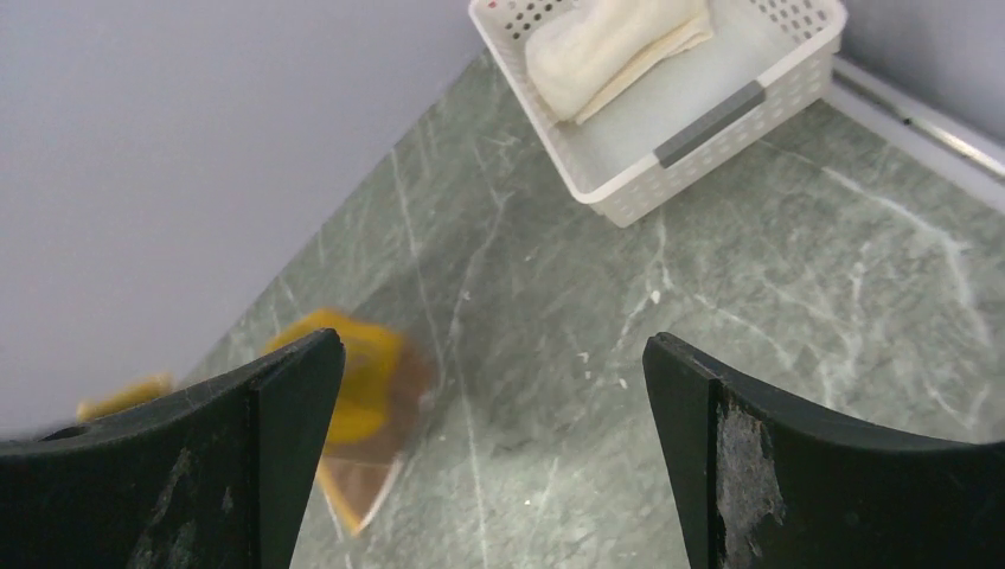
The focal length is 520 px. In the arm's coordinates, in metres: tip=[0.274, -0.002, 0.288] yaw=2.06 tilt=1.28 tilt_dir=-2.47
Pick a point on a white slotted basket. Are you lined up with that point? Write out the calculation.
White slotted basket: at (737, 106)
Going straight down, the gripper lands at: (708, 425)
Gap right in the picture ≈ 0.062 m
Gap up in the picture ≈ 0.197 m
Picture right, in the arm's axes = (cos(yaw), sin(yaw)) = (cos(2.06), sin(2.06)) = (-0.470, 0.883)
Picture up, in the arm's axes = (-sin(yaw), cos(yaw)) = (-0.883, -0.470)
Move = gap right × picture right + gap up × picture up = 0.062 × (-0.470, 0.883) + 0.197 × (-0.883, -0.470) = (-0.203, -0.038) m
New position = tip + move = (0.274, -0.002) + (-0.203, -0.038) = (0.071, -0.040) m
Length of the move = √((-0.203)² + (-0.038)²) = 0.207 m
Lined up (within 0.02 m)? 0.207 ≥ 0.02, so no
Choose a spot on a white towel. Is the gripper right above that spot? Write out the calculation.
White towel: at (601, 42)
Going straight down, the gripper lands at: (708, 425)
Gap right in the picture ≈ -0.035 m
Gap up in the picture ≈ 0.319 m
Picture right, in the arm's axes = (cos(yaw), sin(yaw)) = (cos(2.06), sin(2.06)) = (-0.470, 0.883)
Picture up, in the arm's axes = (-sin(yaw), cos(yaw)) = (-0.883, -0.470)
Move = gap right × picture right + gap up × picture up = -0.035 × (-0.470, 0.883) + 0.319 × (-0.883, -0.470) = (-0.265, -0.181) m
New position = tip + move = (0.274, -0.002) + (-0.265, -0.181) = (0.009, -0.183) m
Length of the move = √((-0.265)² + (-0.181)²) = 0.321 m
Lined up (within 0.02 m)? 0.321 ≥ 0.02, so no
